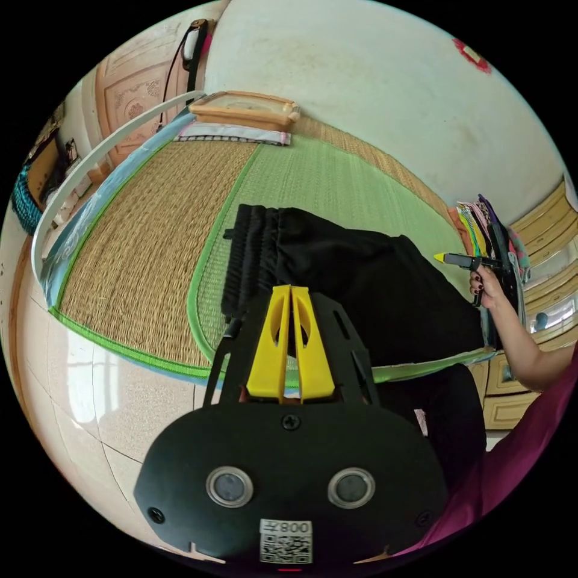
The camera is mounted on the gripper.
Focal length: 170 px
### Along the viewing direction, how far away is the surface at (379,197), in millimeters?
703 millimeters.

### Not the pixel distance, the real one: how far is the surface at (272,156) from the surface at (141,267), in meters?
0.656 meters.

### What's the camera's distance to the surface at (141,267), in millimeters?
329 millimeters.

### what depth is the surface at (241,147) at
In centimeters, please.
56.2 centimeters.

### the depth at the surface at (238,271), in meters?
0.373 meters.

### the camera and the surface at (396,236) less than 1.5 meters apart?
Yes.

